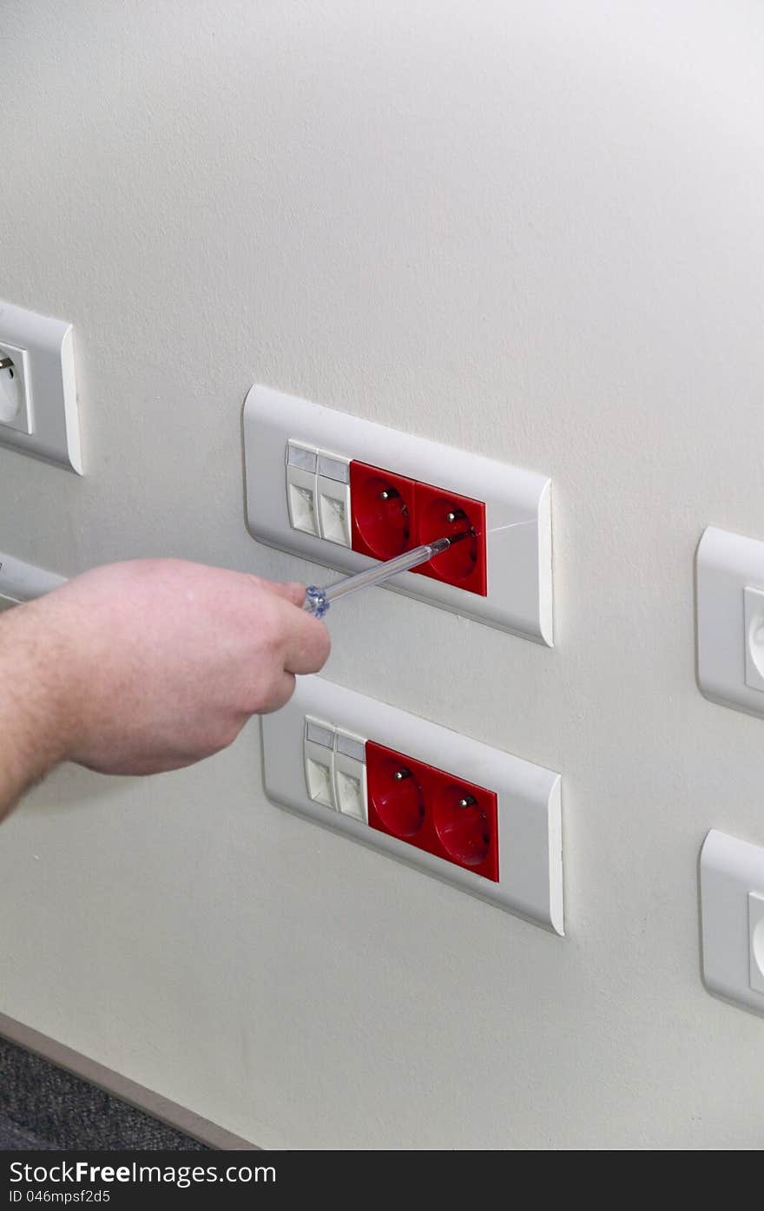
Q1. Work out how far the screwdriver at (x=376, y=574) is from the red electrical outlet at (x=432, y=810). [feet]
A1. 0.5

